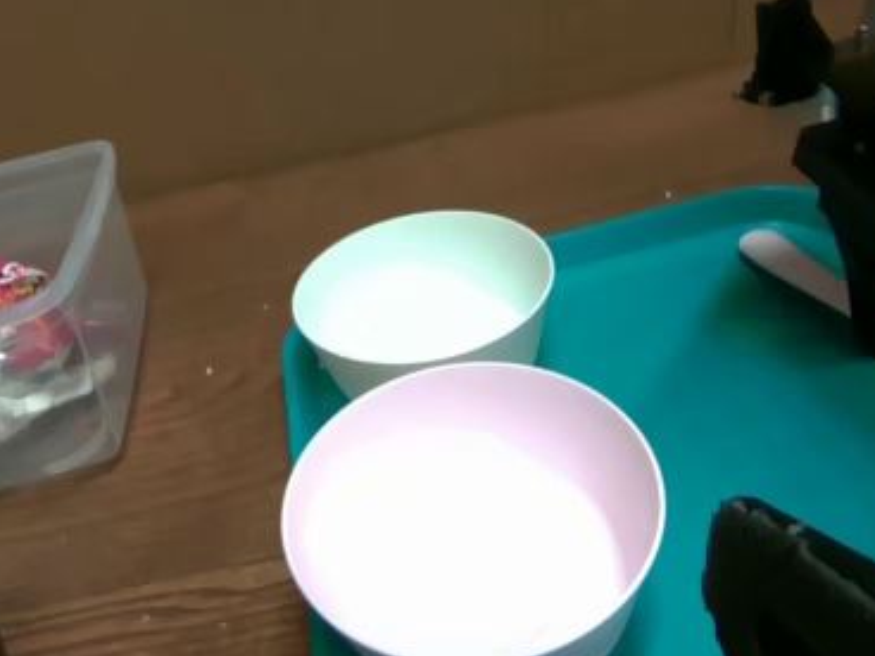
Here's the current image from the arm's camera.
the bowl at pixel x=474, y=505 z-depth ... 28.0 cm
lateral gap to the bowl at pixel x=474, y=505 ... 4.8 cm right
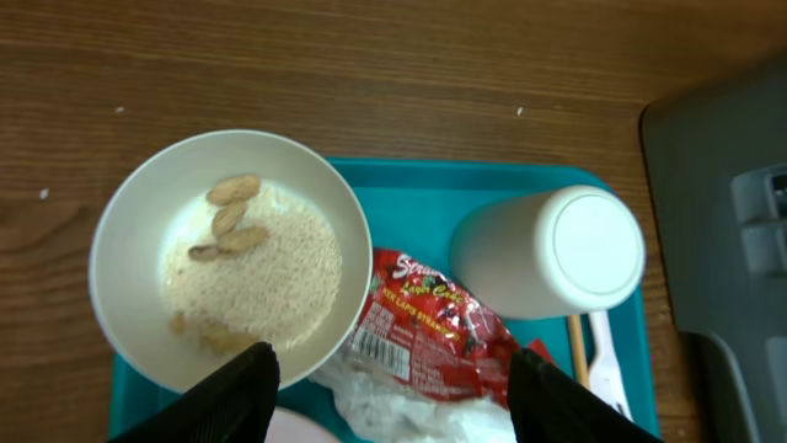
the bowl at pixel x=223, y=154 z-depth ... 19.8 cm
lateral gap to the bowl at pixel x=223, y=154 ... 8.5 cm left
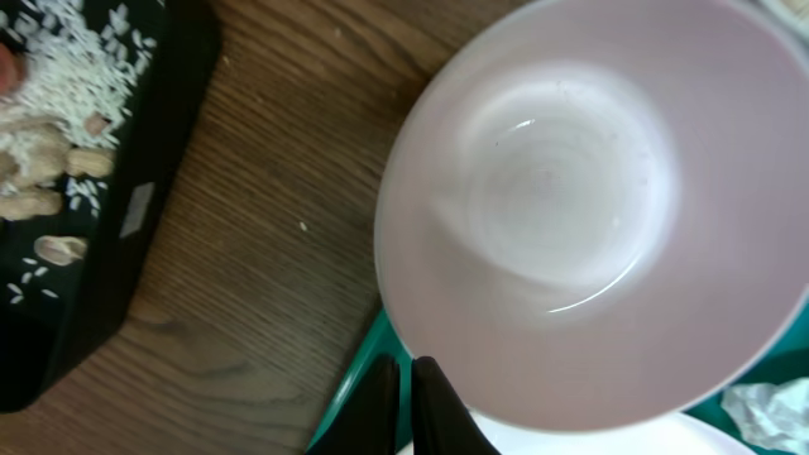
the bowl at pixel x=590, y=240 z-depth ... 15.5 cm
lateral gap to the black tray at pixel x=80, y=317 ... 12.3 cm left
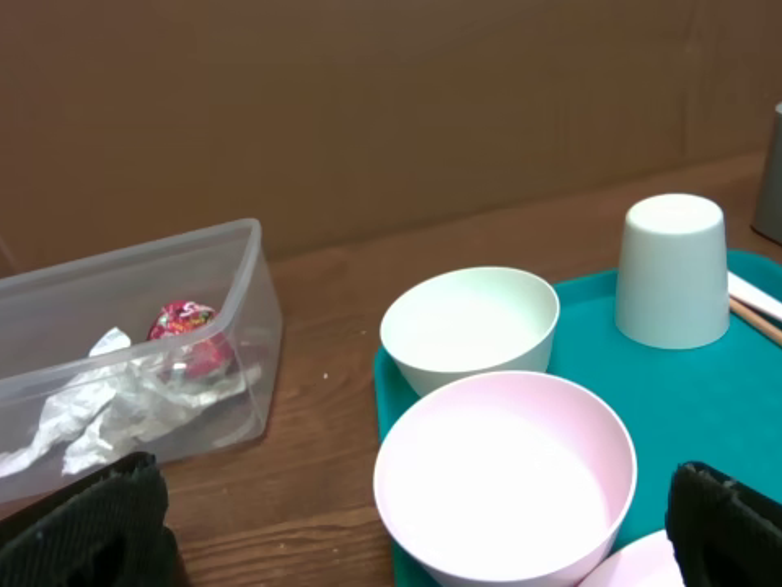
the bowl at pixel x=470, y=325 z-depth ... 40.2 cm
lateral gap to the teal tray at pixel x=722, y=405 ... 17.5 cm right
